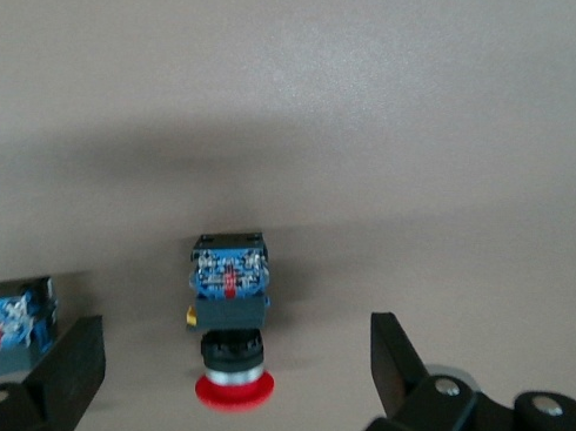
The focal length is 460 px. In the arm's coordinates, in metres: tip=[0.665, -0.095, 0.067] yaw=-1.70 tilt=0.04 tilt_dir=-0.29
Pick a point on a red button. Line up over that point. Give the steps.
Red button: pixel (235, 392)
Going straight down, the gripper lands at: (242, 280)
Gap right in the image ≈ -0.004 m
Gap up in the image ≈ -0.055 m
Image right, in the arm's axes = (cos(yaw), sin(yaw)) = (cos(-1.70), sin(-1.70)) = (-0.129, -0.992)
Image up, in the arm's axes = (-sin(yaw), cos(yaw)) = (0.992, -0.129)
Move = gap right * image right + gap up * image up = -0.004 * (-0.129, -0.992) + (-0.055) * (0.992, -0.129) = (-0.054, 0.011) m
New position = tip + move = (0.665, -0.095) + (-0.054, 0.011) = (0.611, -0.084) m
Distance to move = sqrt((-0.054)^2 + 0.011^2) = 0.055 m
Lined up already (within 0.02 m)? 0.055 >= 0.02, so no
